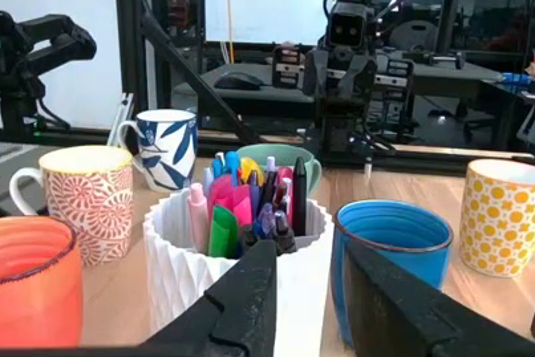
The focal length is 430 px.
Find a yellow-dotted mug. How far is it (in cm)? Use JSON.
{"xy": [513, 190], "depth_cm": 40.3}
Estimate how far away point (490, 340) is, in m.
0.060
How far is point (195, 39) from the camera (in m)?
3.402
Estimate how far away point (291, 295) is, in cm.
24.0
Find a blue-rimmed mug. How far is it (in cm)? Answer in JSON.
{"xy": [397, 228], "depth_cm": 35.5}
